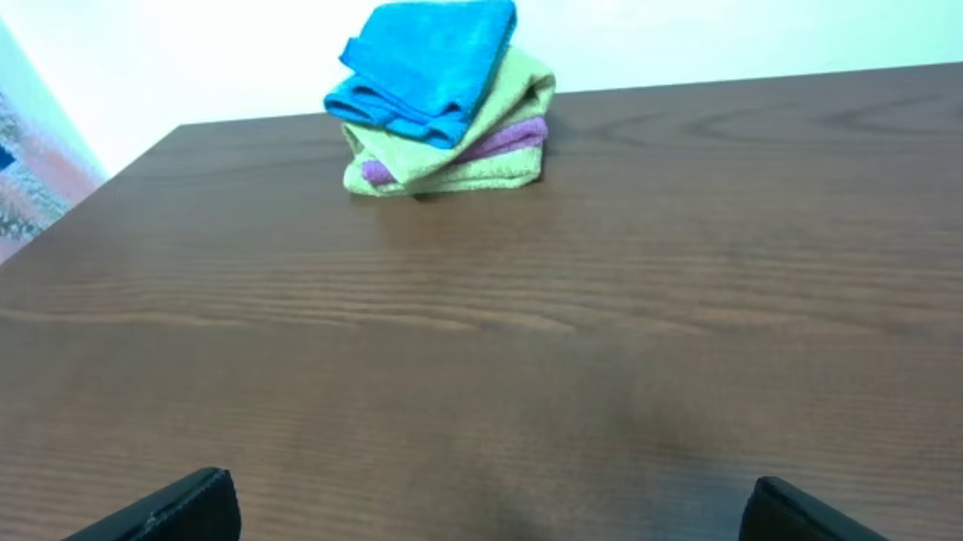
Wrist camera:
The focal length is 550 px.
**What left-right and up-down translation of the end effector aligns it with the bright blue cloth located at column 423, row 56, leaving depth alone? Answer in a sentence.**
Shift 50 mm left and 58 mm up.

**Robot, how far forward along the tool axis is the bright blue cloth located at column 423, row 56 from your fingertips? Answer in a sentence.**
That'd be 401 mm.

